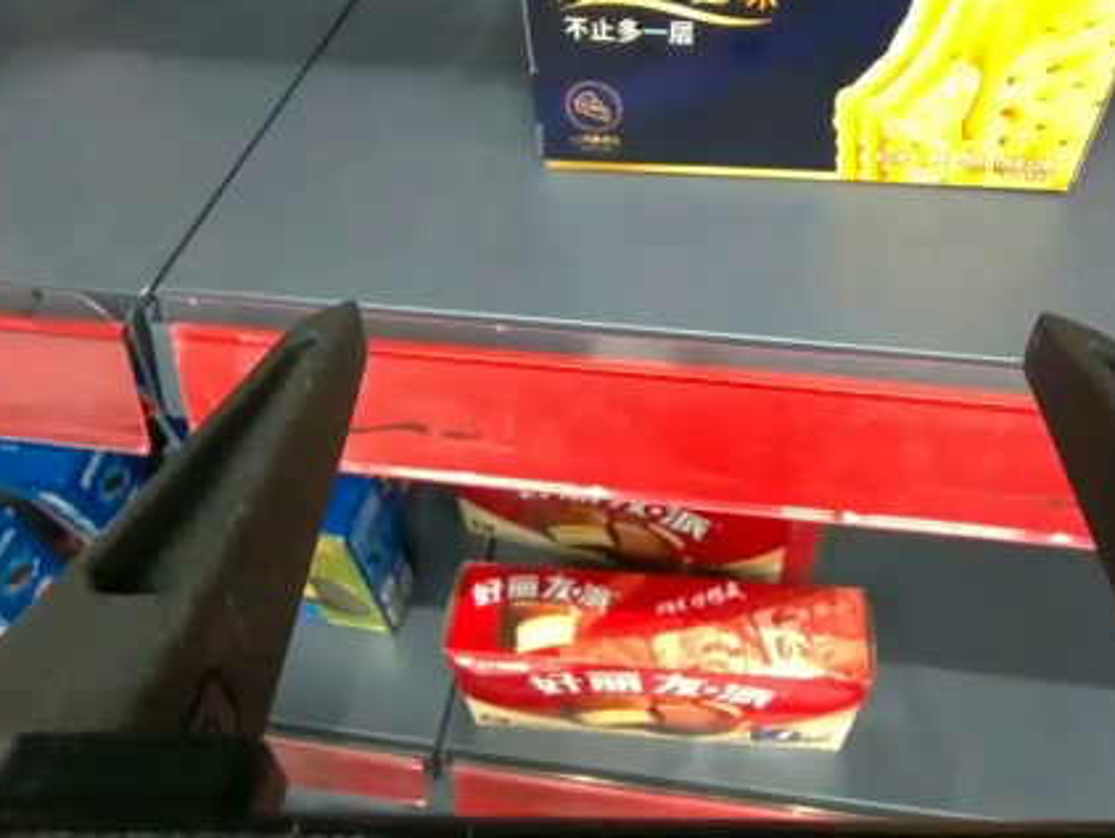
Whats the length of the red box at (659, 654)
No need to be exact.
approx. 246 mm
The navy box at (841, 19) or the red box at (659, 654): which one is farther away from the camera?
the red box
